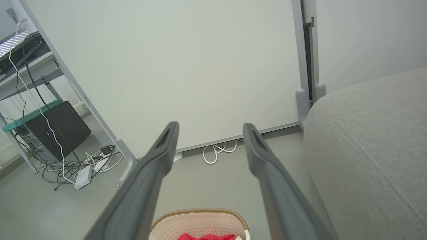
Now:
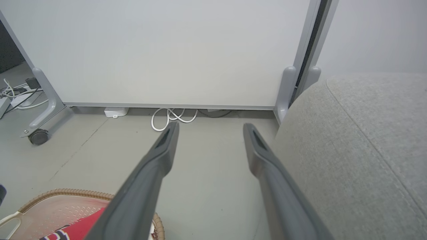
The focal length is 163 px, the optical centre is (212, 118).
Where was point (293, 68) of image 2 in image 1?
[302, 89]
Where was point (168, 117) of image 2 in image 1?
[215, 151]
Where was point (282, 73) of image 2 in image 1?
[295, 94]
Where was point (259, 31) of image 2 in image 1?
[267, 73]
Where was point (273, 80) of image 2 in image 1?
[289, 102]
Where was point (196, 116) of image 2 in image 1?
[237, 145]
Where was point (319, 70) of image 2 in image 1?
[323, 86]
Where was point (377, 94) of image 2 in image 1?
[348, 104]
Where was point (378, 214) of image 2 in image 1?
[353, 166]
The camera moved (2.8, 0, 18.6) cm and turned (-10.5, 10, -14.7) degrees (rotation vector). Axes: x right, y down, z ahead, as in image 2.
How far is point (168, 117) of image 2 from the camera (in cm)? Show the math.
Same point in image 1: (215, 151)
Lens distortion: small
With the camera's turn undone = (215, 151) rotated by (10.5, -10, 14.7) degrees = (182, 117)
Shift in x = 182 − 168 = 14 px
Pixels from centre = 182 − 212 = -30 px
Depth = (focal length × move right − pixels from centre × move ahead) ÷ shift = (163 × 2.8 − (-30) × 18.6) ÷ 14 = (456.4 − (-558)) ÷ 14 = 1014.4 ÷ 14 = 72.5 cm
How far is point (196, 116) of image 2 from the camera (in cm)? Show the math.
Same point in image 1: (237, 145)
Lens distortion: small
With the camera's turn undone = (237, 145) rotated by (10.5, -10, 14.7) degrees = (205, 117)
Shift in x = 205 − 196 = 9 px, too small to triangulate
Depth ≈ 73.6 cm
